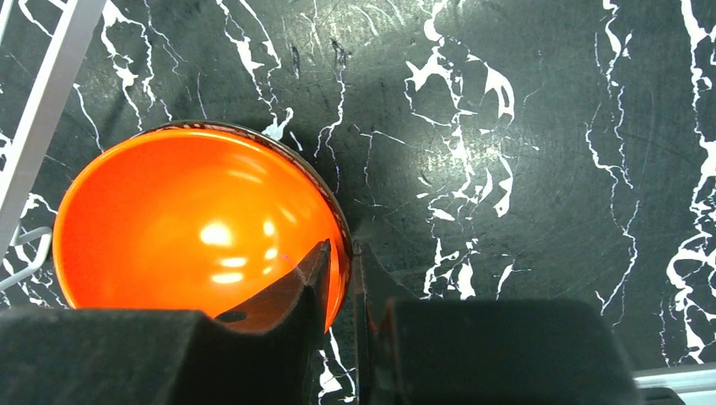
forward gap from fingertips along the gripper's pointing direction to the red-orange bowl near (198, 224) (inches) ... 0.8
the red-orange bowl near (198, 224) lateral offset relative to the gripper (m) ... left 0.066
